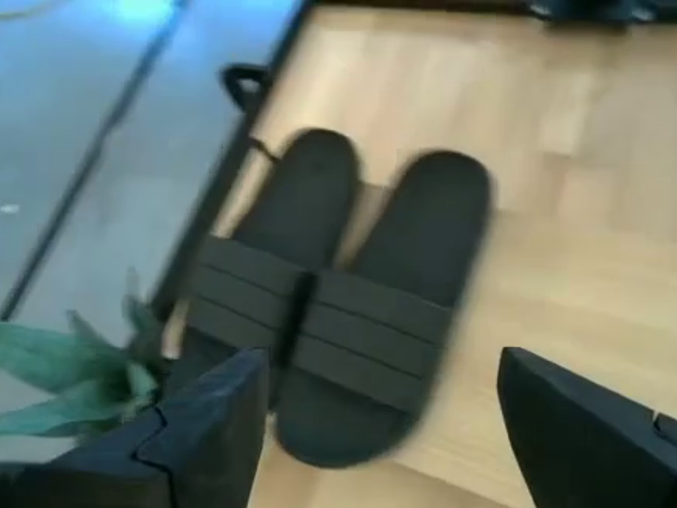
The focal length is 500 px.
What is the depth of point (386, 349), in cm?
30.4
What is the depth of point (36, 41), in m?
2.498
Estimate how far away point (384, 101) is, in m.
0.634
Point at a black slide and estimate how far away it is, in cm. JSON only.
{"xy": [358, 386], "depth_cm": 30.8}
